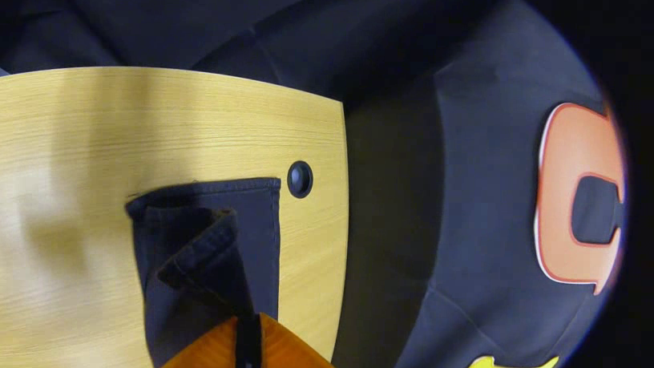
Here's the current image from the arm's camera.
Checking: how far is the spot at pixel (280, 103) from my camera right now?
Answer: Roughly 13.3in
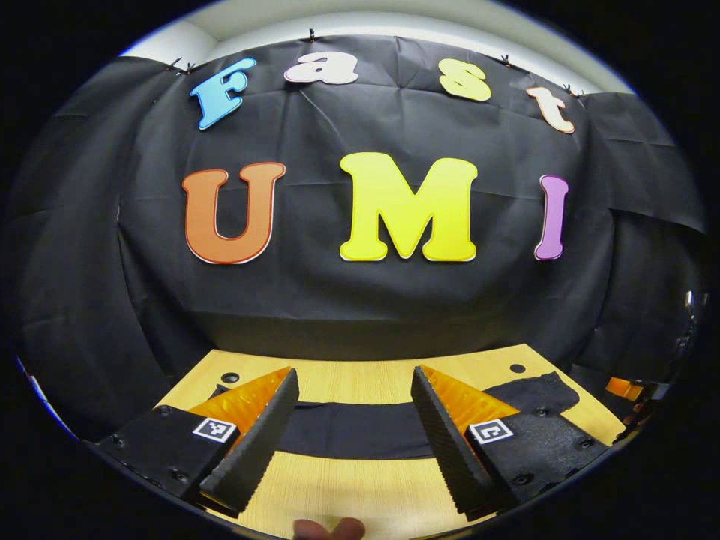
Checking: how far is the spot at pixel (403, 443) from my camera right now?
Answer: Roughly 13.3in
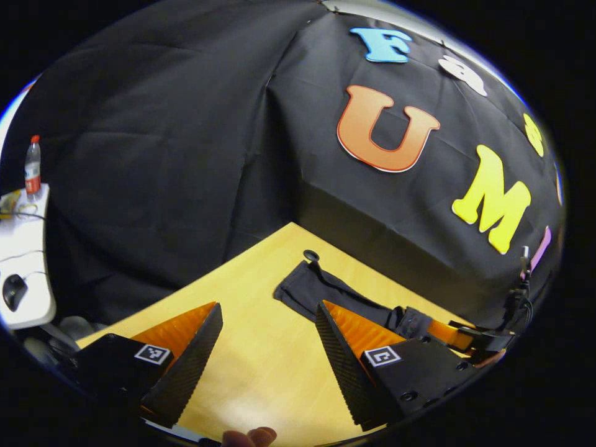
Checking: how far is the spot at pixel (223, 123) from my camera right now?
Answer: Roughly 19.9in
